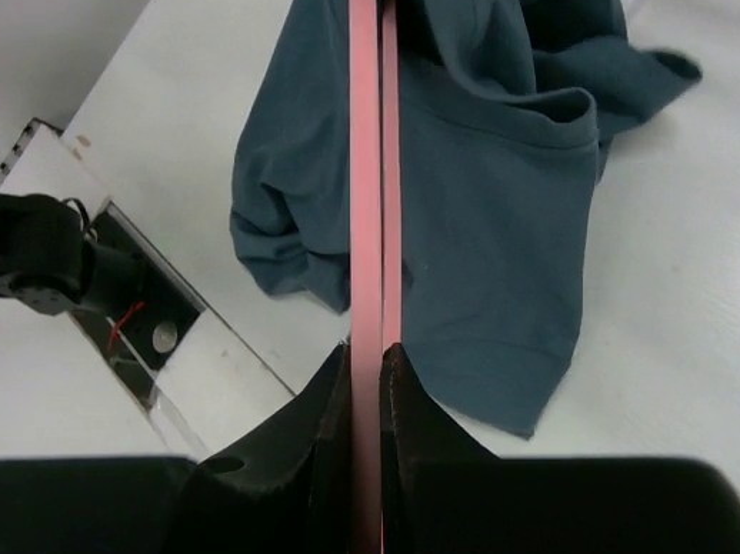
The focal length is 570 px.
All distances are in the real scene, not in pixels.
Euclidean distance point (x=736, y=134) to point (x=720, y=457): 20.2 centimetres
point (x=233, y=227) vs point (x=736, y=451) nearer: point (x=736, y=451)
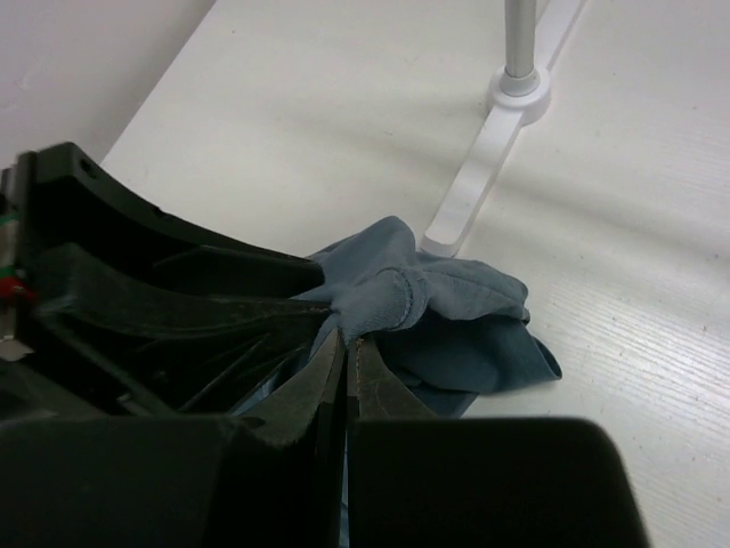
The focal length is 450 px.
Euclidean distance point (x=613, y=436) to point (x=598, y=307): 9.9 centimetres
point (x=233, y=206) vs point (x=461, y=214) nearer: point (x=461, y=214)
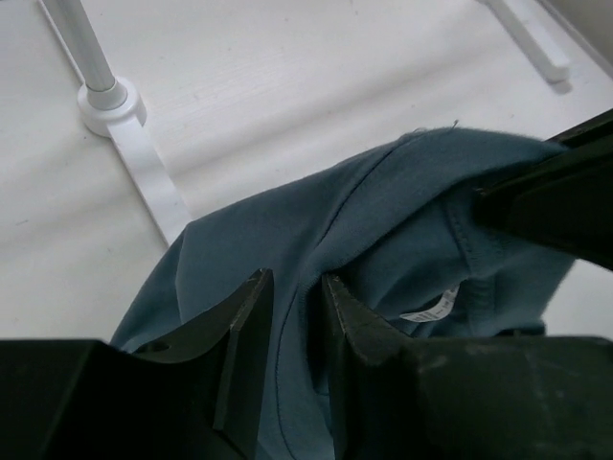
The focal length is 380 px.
Euclidean distance point (x=332, y=208) to point (x=51, y=319): 29.5 centimetres
point (x=332, y=208) vs point (x=51, y=319) nearer: point (x=332, y=208)
